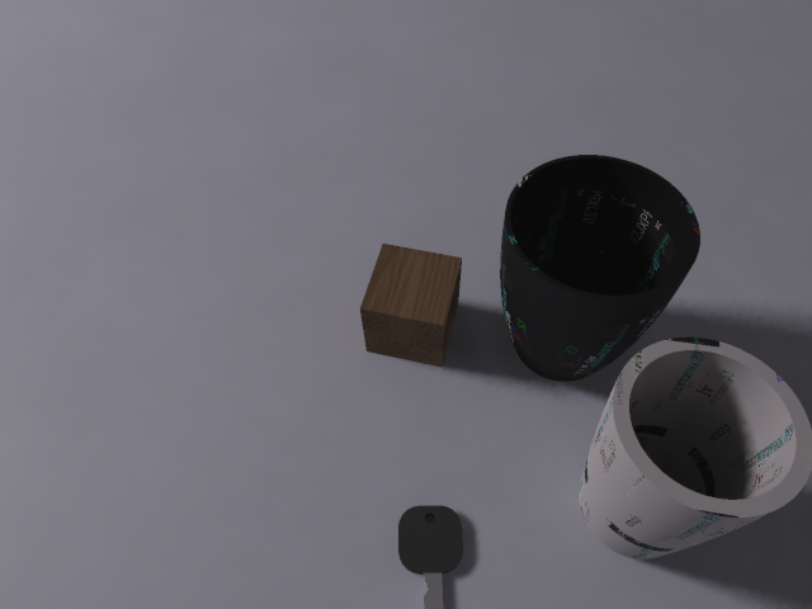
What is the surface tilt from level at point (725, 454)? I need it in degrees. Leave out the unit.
85
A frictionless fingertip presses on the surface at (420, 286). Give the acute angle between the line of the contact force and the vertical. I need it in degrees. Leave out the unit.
0
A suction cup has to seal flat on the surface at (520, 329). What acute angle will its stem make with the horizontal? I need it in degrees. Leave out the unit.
9
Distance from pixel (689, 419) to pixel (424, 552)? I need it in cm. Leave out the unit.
11.1
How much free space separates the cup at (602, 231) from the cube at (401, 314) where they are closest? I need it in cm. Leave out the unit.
2.0
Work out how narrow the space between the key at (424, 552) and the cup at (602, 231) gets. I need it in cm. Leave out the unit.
7.1
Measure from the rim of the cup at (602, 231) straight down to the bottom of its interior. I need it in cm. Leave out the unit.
8.2
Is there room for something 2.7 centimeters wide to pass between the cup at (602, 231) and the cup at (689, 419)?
no
